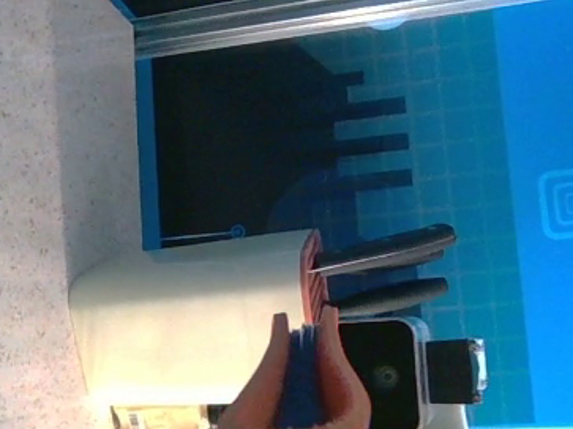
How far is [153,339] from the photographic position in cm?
49.7

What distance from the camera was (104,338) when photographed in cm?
50.4

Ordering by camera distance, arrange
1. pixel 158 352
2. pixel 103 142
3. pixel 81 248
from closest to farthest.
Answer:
pixel 158 352 → pixel 81 248 → pixel 103 142

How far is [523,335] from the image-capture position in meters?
0.661

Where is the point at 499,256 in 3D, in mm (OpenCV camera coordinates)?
(237, 47, 679)

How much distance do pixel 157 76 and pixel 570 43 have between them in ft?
1.609

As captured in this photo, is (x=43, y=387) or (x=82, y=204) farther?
(x=82, y=204)

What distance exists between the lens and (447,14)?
0.733 metres

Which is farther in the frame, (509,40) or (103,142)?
(509,40)

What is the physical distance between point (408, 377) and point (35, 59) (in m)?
0.425

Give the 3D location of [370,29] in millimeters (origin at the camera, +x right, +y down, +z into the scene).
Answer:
(100, -220, 748)

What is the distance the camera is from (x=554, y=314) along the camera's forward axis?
65.9 centimetres

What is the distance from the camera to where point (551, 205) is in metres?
0.678

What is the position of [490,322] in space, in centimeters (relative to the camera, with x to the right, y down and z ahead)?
(22.5, 11.9, 66.9)

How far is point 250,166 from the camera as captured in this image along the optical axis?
748mm

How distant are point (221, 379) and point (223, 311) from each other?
5.9cm

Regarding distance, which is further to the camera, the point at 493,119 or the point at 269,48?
the point at 269,48

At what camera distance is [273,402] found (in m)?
0.064

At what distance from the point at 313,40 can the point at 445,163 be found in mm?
219

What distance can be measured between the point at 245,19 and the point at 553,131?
0.379 metres

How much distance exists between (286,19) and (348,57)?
85mm

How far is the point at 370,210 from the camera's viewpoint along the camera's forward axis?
71.4 cm

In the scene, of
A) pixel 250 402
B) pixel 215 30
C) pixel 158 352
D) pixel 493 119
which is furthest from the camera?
pixel 215 30
